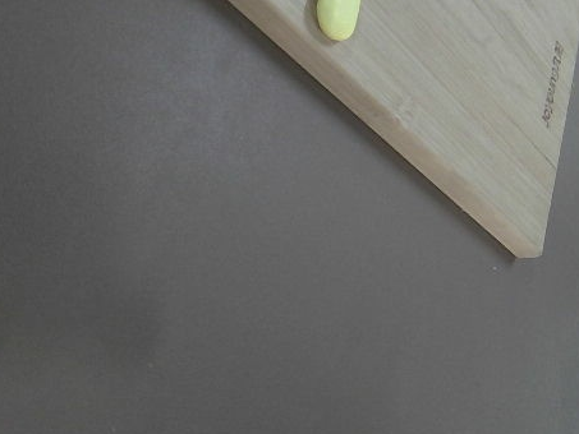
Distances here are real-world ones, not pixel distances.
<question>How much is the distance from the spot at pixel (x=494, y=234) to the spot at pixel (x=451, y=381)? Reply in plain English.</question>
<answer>Around 9.4 cm, point to point.</answer>
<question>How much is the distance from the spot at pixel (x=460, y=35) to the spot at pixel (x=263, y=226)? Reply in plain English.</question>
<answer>Around 17.1 cm, point to point.</answer>
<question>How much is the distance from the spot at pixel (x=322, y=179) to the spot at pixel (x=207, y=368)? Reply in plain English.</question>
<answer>Around 10.2 cm, point to point.</answer>
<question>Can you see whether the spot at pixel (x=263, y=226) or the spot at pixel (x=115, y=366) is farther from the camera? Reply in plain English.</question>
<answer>The spot at pixel (x=263, y=226) is further.</answer>
